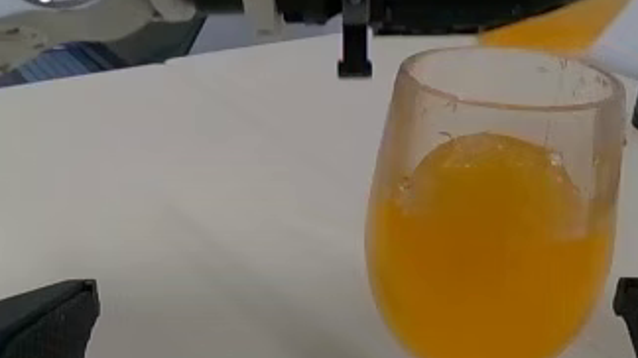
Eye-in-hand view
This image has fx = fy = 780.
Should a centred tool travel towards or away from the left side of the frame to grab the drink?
away from

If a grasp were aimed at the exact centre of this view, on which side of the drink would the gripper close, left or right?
left

